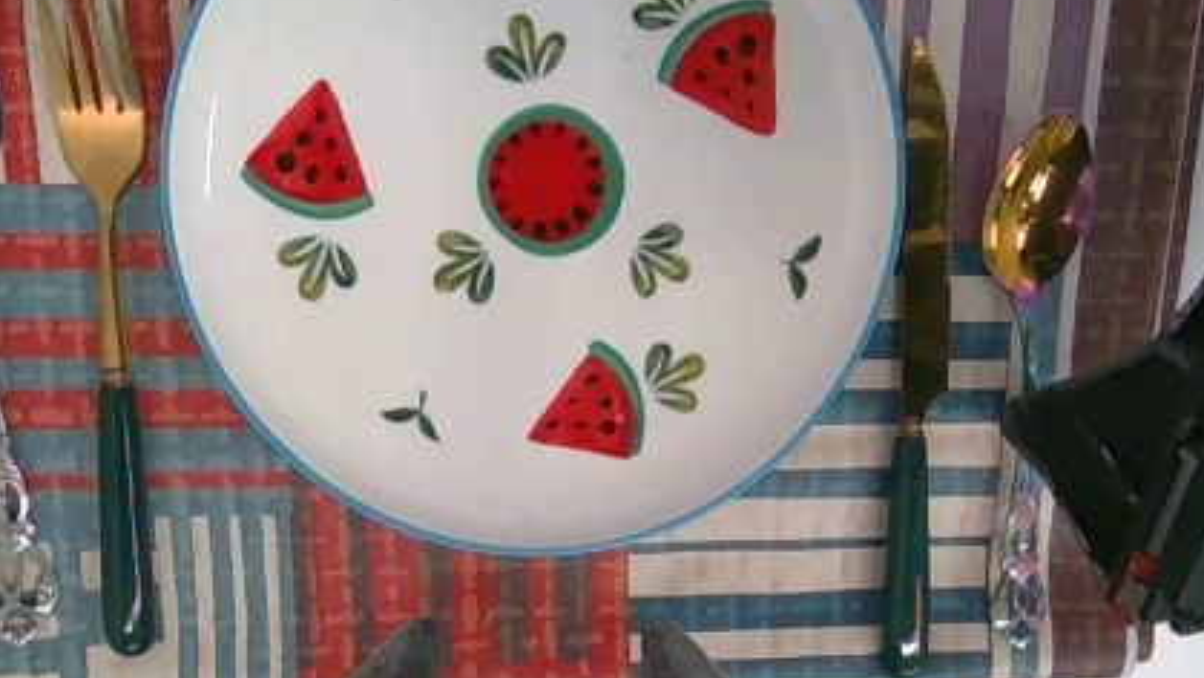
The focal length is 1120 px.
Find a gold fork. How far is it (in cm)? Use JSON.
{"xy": [90, 61], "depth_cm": 30.9}
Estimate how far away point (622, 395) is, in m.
0.340
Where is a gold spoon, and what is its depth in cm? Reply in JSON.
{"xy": [1035, 225], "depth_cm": 32.9}
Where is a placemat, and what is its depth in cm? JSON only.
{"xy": [280, 584], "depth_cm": 35.1}
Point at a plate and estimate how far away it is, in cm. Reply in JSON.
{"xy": [535, 124], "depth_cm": 31.9}
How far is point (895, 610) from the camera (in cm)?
36.4
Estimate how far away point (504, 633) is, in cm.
36.1
